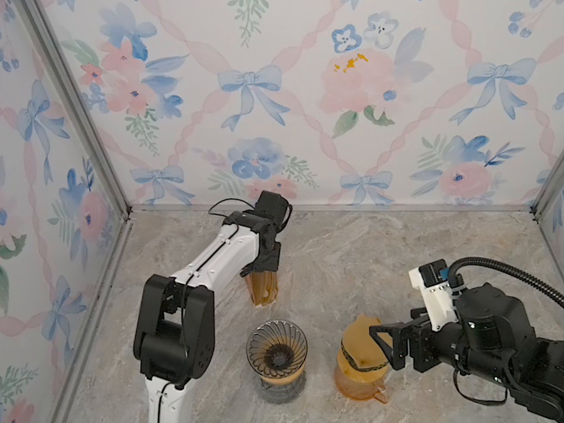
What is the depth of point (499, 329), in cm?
48.8
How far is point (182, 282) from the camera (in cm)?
58.2
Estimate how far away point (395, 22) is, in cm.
90.5
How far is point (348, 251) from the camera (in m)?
1.15
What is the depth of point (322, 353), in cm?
96.1
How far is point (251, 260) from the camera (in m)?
0.73
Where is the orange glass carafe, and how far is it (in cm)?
(363, 390), 90.0 cm
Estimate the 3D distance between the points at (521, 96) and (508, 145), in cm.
14.5
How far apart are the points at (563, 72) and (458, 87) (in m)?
0.23
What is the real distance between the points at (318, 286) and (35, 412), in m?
0.65
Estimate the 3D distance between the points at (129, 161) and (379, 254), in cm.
71.2
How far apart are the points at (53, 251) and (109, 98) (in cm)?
38.0
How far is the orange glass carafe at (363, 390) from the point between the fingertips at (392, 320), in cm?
27.1
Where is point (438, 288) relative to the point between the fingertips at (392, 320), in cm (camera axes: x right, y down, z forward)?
4.0, -6.1, -11.0
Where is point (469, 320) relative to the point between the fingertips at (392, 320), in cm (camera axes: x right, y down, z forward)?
5.0, -3.1, -19.6
